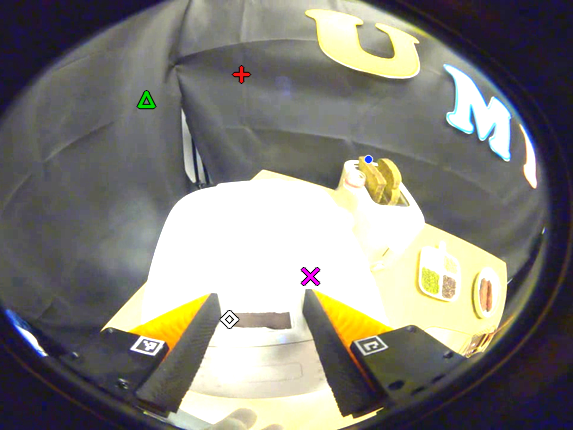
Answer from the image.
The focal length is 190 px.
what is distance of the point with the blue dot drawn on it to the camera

Depth: 0.402m.

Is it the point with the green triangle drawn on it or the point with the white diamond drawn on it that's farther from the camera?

The point with the green triangle drawn on it is more distant.

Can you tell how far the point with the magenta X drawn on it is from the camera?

The point with the magenta X drawn on it sits about 0.185m away.

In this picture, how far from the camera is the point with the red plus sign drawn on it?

Roughly 0.464m.

